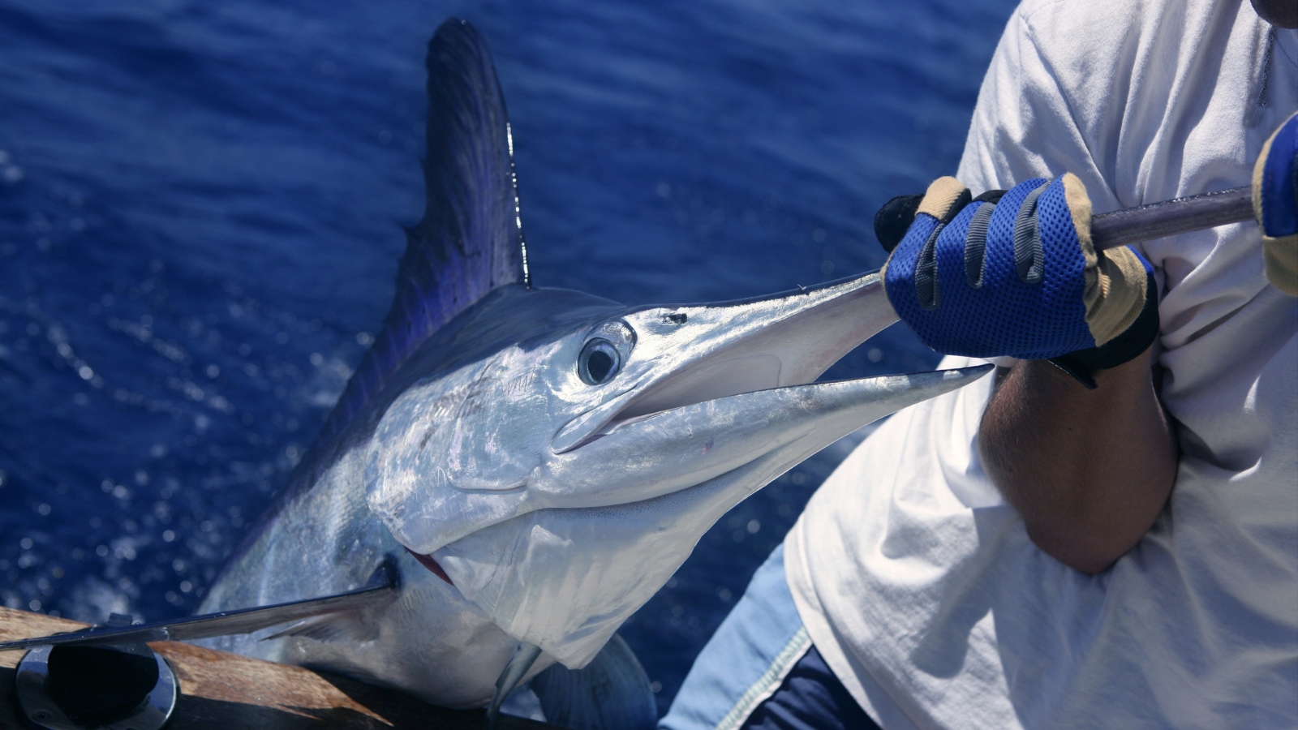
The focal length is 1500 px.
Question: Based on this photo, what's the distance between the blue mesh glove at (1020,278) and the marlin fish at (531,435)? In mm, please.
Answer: Measured in 3D, the distance from the blue mesh glove at (1020,278) to the marlin fish at (531,435) is 312 mm.

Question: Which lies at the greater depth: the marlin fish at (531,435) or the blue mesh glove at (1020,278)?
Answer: Out of the marlin fish at (531,435) and the blue mesh glove at (1020,278), the one further from the camera is the marlin fish.

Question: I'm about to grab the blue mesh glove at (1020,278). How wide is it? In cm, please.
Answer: Edge to edge, the blue mesh glove at (1020,278) spans 9.6 cm.

